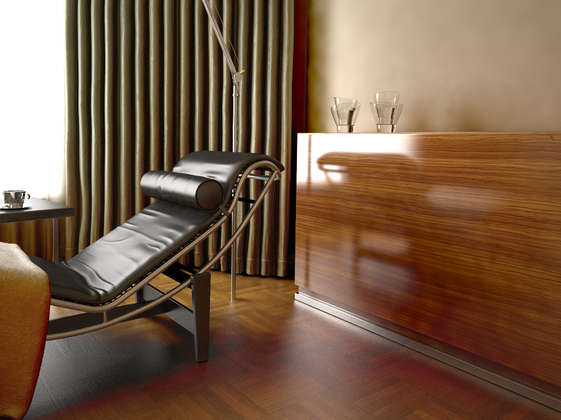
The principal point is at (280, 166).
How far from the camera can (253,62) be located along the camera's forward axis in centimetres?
300

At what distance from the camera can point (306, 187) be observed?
98.5 inches

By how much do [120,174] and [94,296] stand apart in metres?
1.58

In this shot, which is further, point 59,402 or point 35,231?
point 35,231

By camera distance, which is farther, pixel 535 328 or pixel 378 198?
pixel 378 198

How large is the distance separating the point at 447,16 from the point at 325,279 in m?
1.41

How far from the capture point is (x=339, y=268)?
2.32 metres

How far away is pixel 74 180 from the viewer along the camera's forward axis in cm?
321

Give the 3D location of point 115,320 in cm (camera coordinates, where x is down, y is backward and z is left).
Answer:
(53, -167, 57)

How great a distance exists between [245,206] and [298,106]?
74 centimetres

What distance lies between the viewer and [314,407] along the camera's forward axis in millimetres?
1551

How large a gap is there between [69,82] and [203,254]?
1420mm

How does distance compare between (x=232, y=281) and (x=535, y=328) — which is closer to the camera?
(x=535, y=328)

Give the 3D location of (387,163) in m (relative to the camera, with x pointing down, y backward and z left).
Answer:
(-0.01, -2.07, -0.46)

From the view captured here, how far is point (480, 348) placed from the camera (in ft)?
5.74

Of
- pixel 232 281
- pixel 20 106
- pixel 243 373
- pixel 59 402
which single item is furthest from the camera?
pixel 20 106

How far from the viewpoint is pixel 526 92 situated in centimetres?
204

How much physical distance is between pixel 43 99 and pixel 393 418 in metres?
2.83

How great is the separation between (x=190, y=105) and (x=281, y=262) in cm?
116

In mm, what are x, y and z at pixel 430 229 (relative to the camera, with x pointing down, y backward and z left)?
(251, -1908, -593)

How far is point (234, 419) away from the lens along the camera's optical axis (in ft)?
4.85

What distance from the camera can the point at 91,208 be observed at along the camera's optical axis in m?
3.22

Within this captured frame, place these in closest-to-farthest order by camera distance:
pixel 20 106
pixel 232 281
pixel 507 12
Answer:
1. pixel 507 12
2. pixel 232 281
3. pixel 20 106
